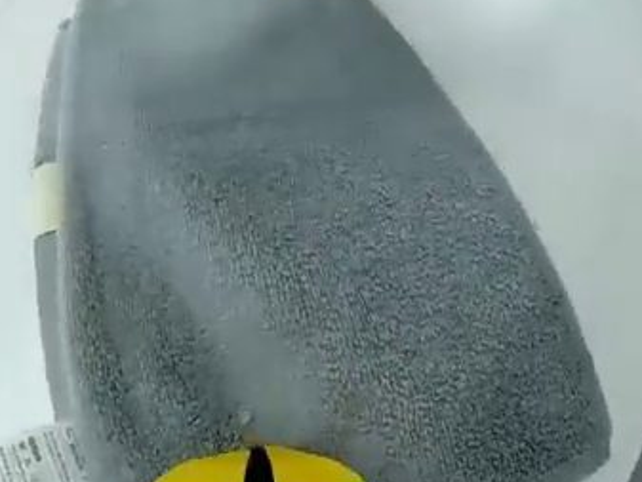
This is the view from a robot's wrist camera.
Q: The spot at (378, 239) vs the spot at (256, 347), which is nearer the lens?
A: spot at (256, 347)
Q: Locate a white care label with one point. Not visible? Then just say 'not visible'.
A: (39, 471)
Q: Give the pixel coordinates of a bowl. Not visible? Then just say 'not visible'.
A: not visible
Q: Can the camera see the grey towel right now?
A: yes
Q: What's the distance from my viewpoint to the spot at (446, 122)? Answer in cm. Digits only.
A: 16.6
